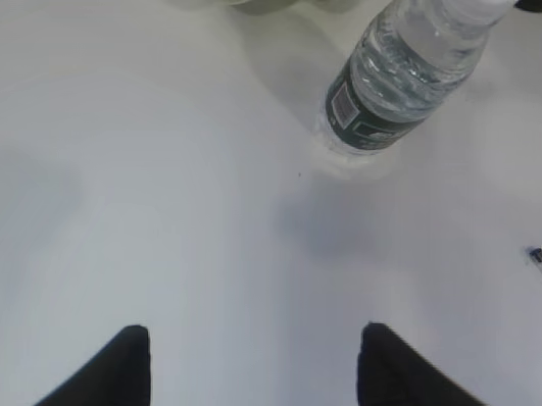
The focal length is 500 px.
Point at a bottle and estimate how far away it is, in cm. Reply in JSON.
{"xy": [399, 77], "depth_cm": 26.2}
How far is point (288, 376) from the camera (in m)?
0.338
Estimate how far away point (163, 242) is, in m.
0.342
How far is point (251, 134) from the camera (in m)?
0.362
